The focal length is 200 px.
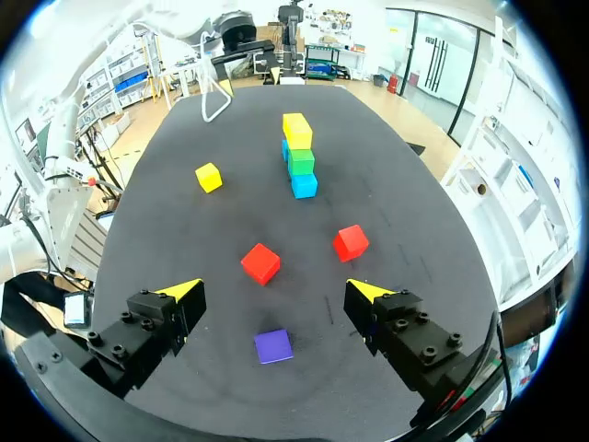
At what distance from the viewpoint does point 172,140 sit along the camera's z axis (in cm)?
40.0

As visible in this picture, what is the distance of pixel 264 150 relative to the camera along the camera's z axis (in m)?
0.364

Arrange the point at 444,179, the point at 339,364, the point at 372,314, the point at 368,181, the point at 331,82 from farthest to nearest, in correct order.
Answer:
1. the point at 331,82
2. the point at 444,179
3. the point at 368,181
4. the point at 339,364
5. the point at 372,314

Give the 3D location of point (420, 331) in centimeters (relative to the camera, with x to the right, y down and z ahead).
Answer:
(5.1, 4.3, 4.8)

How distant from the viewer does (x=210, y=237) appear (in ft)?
0.815

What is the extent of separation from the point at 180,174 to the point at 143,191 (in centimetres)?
8.4

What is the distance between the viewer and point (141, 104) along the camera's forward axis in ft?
9.376

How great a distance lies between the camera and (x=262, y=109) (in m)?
0.487

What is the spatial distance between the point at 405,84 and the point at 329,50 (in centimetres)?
185.1

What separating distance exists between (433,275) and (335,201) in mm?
195

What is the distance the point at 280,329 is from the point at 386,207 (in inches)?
9.44

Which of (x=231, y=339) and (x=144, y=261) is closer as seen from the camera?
(x=231, y=339)

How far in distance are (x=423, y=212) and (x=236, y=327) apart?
0.344 meters

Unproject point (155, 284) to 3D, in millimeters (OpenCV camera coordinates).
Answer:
(-165, 91, 202)

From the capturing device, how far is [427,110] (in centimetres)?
273.2

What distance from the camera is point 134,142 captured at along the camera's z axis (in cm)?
186.7

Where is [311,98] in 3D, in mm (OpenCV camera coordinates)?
(97, -380, 550)

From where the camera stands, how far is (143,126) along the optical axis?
6.952ft

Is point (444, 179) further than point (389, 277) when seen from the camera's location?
Yes

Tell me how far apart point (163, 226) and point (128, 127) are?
3.356 m

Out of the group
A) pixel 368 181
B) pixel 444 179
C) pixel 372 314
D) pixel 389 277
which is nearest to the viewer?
pixel 372 314

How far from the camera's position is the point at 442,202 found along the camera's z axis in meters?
0.298
